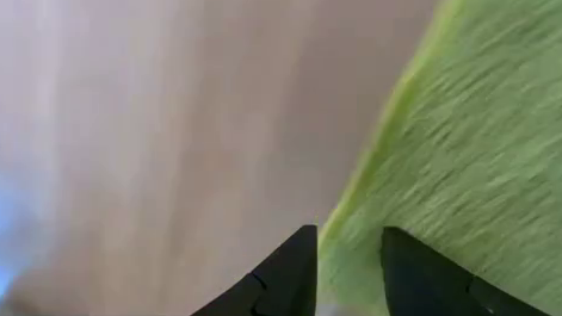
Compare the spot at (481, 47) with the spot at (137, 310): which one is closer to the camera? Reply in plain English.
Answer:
Should be the spot at (481, 47).
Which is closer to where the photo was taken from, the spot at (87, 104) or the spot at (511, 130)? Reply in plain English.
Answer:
Closer: the spot at (511, 130)
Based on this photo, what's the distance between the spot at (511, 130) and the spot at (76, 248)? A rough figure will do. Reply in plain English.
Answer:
Estimated: 19 cm.
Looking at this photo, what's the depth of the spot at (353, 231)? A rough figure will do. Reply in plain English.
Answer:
I'd say 12 cm.
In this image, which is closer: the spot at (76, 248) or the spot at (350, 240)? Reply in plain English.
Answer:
The spot at (350, 240) is the nearer one.
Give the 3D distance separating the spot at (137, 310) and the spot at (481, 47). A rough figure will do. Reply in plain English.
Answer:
Looks like 17 cm.
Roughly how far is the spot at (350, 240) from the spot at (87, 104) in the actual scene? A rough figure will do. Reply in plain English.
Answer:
Estimated: 11 cm.
